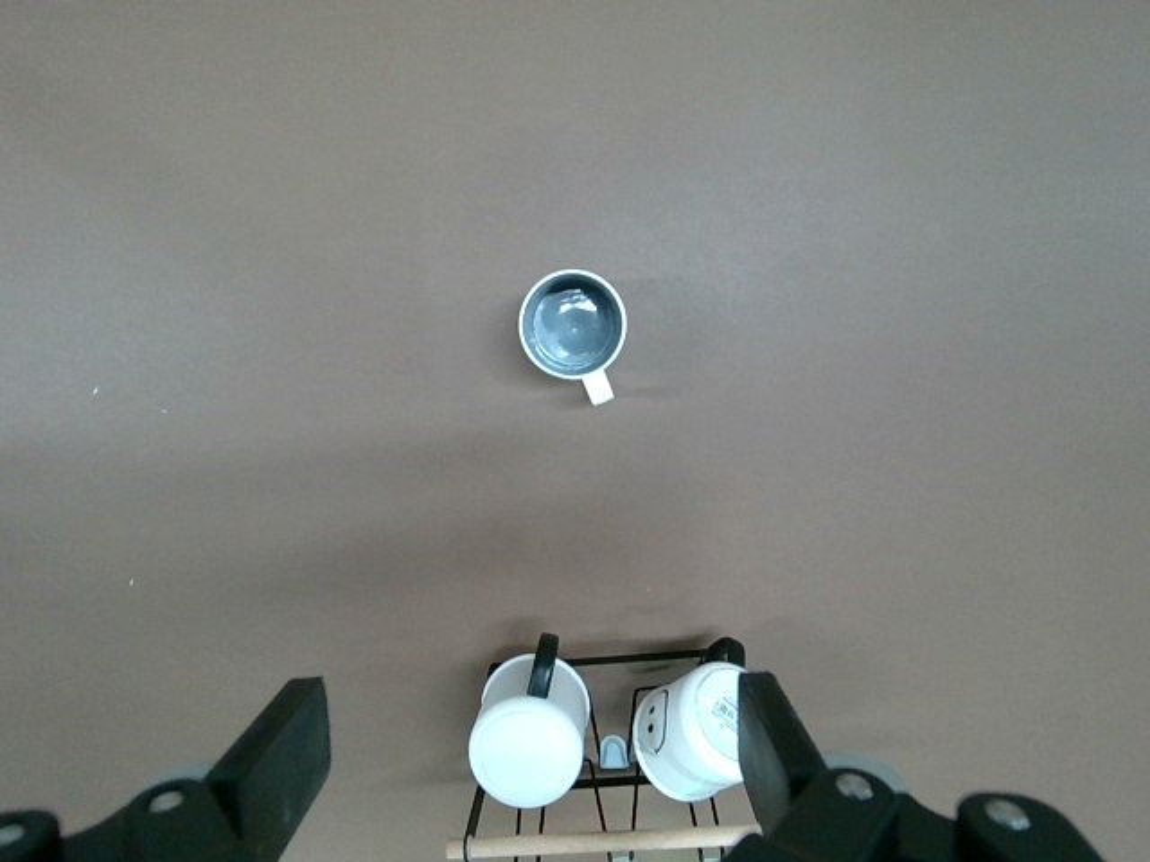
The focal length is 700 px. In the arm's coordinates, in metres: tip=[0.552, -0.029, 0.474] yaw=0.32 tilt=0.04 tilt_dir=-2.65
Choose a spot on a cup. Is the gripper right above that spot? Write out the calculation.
Cup: at (574, 325)
Where the gripper would land: (580, 438)
Gap right in the picture ≈ -0.004 m
Gap up in the picture ≈ 0.097 m
Picture right, in the arm's axes = (cos(yaw), sin(yaw)) = (cos(0.32), sin(0.32)) = (0.949, 0.315)
Picture up, in the arm's axes = (-sin(yaw), cos(yaw)) = (-0.315, 0.949)
Move = gap right * picture right + gap up * picture up = -0.004 * (0.949, 0.315) + 0.097 * (-0.315, 0.949) = (-0.034, 0.091) m
New position = tip + move = (0.552, -0.029) + (-0.034, 0.091) = (0.518, 0.062) m
Length of the move = sqrt((-0.034)^2 + 0.091^2) = 0.097 m
Lined up (within 0.02 m)? 0.097 >= 0.02, so no
